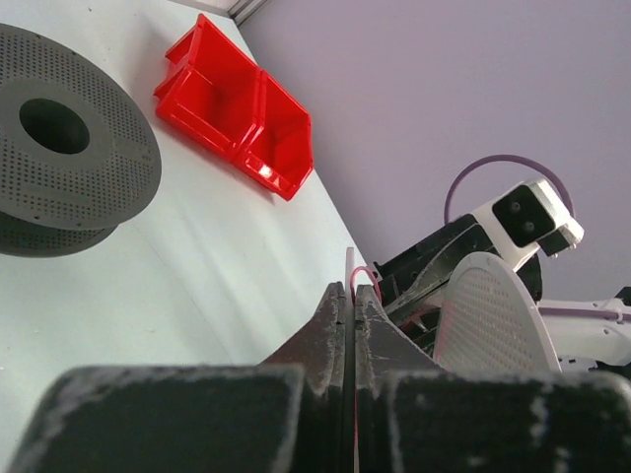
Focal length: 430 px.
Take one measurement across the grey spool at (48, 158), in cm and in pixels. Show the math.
Actual span ≈ 20.4 cm
Endpoints: (48, 39), (48, 255)
Span in the image = 255 − 39 = 216 px
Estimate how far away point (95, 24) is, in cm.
54.5
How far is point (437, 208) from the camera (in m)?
0.861
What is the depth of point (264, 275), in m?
0.616
